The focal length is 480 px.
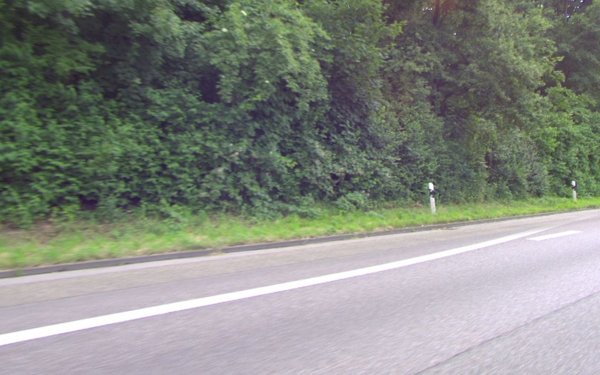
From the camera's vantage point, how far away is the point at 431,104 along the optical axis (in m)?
24.3

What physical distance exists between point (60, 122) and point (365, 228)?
7.74 m

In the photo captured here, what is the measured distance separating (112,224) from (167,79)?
14.6 ft

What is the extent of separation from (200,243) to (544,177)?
21262 millimetres

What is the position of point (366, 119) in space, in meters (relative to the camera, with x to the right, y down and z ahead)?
(2.28, -2.26, 16.60)

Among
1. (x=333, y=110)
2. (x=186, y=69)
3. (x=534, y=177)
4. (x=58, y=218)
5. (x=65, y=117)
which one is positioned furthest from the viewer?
(x=534, y=177)

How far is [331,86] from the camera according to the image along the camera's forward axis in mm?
15514

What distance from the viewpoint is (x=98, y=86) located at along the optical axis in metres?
11.6

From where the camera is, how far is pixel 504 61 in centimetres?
1936

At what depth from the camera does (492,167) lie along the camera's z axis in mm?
23466

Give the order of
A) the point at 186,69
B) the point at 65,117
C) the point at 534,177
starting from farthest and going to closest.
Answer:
1. the point at 534,177
2. the point at 186,69
3. the point at 65,117

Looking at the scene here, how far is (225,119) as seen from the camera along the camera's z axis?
39.9ft

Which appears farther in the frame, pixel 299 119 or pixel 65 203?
pixel 299 119

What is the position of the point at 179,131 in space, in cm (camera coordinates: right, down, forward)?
(-302, -136, 1190)

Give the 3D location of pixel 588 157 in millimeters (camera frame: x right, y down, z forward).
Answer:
(17331, -1721, 29459)

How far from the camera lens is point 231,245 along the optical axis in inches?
377

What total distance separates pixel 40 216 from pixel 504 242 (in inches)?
397

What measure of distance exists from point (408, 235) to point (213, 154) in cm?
529

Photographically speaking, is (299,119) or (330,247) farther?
(299,119)

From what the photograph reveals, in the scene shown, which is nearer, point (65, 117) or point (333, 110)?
point (65, 117)

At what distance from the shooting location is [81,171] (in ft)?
33.6

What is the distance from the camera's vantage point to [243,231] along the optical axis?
10.4 m

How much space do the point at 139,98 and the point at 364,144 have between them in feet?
26.8
